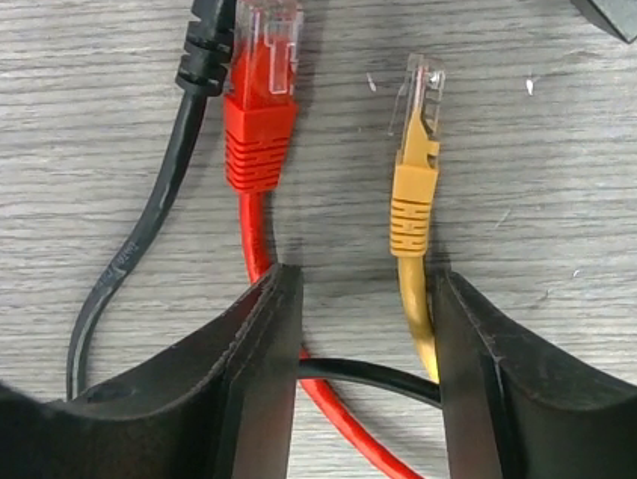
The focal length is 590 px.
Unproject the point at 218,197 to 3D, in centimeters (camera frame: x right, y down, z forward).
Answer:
(-2.4, -1.0, 14.8)

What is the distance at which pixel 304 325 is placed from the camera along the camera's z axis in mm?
163

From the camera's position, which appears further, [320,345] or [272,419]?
[320,345]

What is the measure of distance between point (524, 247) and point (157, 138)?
0.09 meters

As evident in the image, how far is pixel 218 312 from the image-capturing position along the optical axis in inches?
6.50

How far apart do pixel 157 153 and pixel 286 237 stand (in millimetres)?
37

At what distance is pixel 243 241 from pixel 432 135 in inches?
2.10

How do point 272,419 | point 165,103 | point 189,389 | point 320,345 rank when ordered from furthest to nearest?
point 320,345 > point 165,103 > point 272,419 > point 189,389

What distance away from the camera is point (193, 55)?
0.12 meters

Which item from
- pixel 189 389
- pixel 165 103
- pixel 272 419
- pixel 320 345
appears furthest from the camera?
pixel 320 345

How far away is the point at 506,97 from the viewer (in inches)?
4.95

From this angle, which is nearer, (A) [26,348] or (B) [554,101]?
(B) [554,101]

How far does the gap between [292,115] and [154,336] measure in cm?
8.0

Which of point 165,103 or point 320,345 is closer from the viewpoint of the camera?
point 165,103

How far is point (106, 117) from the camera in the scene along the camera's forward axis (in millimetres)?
143

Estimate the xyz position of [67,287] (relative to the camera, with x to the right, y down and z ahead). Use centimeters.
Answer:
(-6.8, 1.3, 16.8)

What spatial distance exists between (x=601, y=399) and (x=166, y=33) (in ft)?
0.37

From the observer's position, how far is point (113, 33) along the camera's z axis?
13.3cm

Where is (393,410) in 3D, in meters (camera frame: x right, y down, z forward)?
(0.022, 0.049, 0.173)

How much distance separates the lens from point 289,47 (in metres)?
0.12

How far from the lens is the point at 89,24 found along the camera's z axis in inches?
5.23

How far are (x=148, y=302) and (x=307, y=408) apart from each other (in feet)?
0.18

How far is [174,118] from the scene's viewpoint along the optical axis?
140mm
